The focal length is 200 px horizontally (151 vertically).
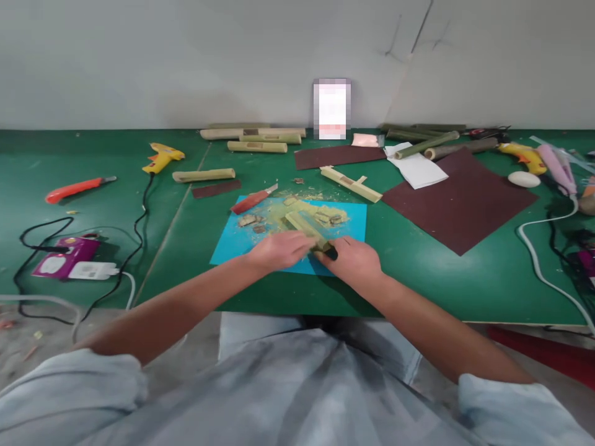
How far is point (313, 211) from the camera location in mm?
432

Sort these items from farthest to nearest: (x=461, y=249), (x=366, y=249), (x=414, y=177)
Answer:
(x=414, y=177)
(x=461, y=249)
(x=366, y=249)

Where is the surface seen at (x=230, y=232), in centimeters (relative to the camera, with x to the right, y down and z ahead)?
(-14.1, 2.8, 44.2)

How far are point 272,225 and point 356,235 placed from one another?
0.586 feet

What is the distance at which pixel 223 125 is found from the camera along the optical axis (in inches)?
22.77

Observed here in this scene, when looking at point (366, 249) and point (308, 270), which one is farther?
point (308, 270)

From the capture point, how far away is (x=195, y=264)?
420mm

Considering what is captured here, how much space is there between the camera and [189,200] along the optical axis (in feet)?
1.644

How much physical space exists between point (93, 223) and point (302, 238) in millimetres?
499

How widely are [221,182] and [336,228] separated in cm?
32.7

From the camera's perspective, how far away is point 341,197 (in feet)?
1.446

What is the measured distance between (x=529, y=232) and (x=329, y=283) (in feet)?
1.415

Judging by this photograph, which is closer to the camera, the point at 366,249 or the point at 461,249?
the point at 366,249

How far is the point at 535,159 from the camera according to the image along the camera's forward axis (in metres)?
0.401

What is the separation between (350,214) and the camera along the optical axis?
0.417 m

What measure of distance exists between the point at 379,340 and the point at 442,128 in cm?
71.6

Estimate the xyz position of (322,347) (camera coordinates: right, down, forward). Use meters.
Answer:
(0.049, 0.308, 0.366)

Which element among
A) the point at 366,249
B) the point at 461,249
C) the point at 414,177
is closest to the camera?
the point at 366,249

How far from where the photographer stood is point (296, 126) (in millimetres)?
529

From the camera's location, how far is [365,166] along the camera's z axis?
0.477 metres

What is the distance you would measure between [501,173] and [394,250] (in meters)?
0.368

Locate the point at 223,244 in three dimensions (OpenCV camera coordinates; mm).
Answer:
(-151, 60, 432)

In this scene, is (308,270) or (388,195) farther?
(388,195)
